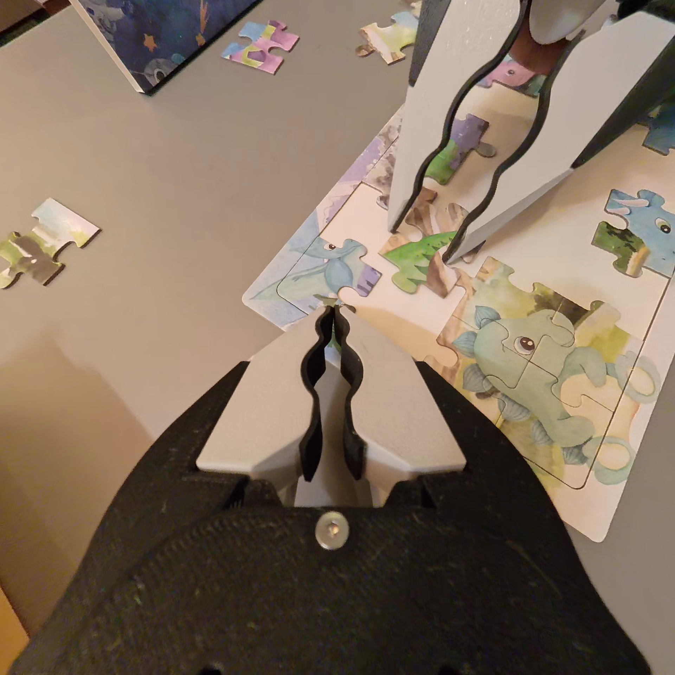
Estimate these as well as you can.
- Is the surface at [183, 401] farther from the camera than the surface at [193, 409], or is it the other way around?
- The surface at [183, 401]
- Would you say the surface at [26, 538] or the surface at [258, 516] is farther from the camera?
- The surface at [26, 538]
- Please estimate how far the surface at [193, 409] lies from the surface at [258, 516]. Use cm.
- About 3.9 cm
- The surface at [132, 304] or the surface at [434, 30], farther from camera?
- The surface at [132, 304]
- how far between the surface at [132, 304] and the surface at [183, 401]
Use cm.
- About 6.8 cm
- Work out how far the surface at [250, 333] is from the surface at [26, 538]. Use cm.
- About 14.0 cm
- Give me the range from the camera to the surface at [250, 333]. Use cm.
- About 16.1 cm
